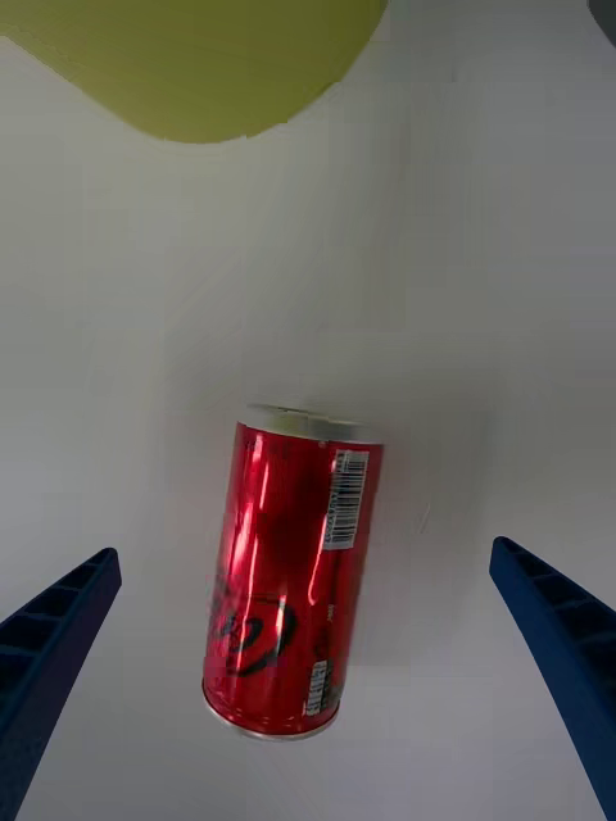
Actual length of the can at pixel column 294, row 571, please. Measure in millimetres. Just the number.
105
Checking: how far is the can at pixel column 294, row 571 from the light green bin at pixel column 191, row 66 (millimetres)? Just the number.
192
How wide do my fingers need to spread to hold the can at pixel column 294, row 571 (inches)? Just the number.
2.0
